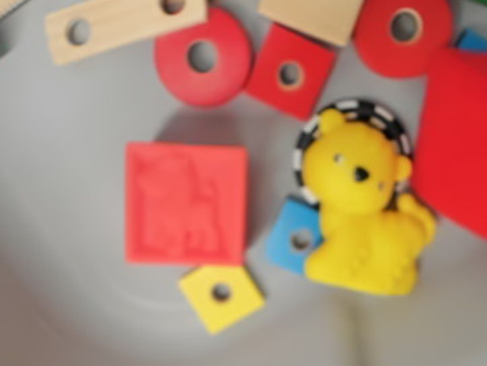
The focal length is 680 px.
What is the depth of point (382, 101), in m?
0.352
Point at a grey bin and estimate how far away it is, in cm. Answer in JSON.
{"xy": [0, 357], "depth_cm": 32.2}
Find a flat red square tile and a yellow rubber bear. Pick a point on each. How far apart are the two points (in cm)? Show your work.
Flat red square tile: pixel (187, 202), depth ≈ 31.2 cm
Yellow rubber bear: pixel (366, 209), depth ≈ 33.6 cm
Offset in the image plane ≈ 8.5 cm
Depth offset = 33.6 − 31.2 = 2.4 cm
Straight-line distance = √(offset in the image plane² + depth offset²) = √(8.5² + 2.4²) = 8.8 cm
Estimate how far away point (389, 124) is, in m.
0.347
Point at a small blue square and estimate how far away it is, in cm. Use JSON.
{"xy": [293, 236], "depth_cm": 36.8}
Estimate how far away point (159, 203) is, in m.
0.312
